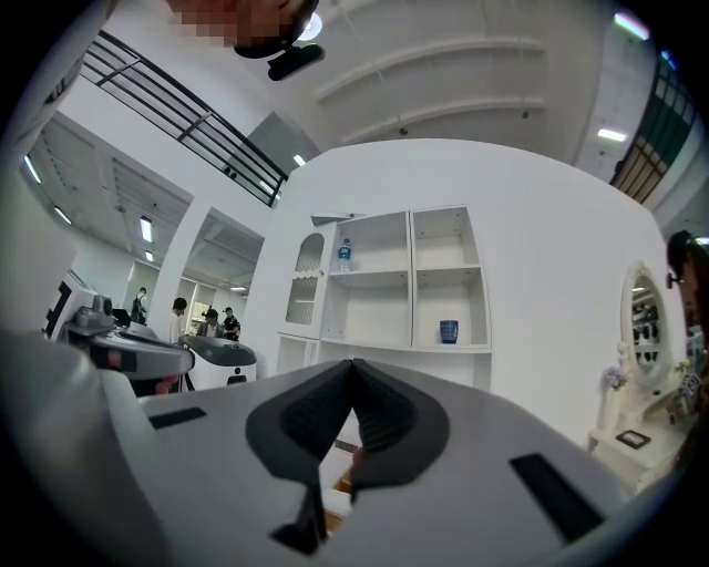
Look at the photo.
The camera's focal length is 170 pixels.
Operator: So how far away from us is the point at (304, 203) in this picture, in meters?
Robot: 1.764 meters
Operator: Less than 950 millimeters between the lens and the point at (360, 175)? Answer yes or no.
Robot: no
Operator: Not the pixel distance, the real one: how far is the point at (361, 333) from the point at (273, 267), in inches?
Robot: 48.8 inches
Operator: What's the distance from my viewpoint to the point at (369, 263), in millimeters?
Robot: 1042 millimeters
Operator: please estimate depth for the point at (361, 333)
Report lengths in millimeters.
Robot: 922 millimeters
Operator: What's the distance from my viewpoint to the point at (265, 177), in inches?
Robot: 92.8 inches
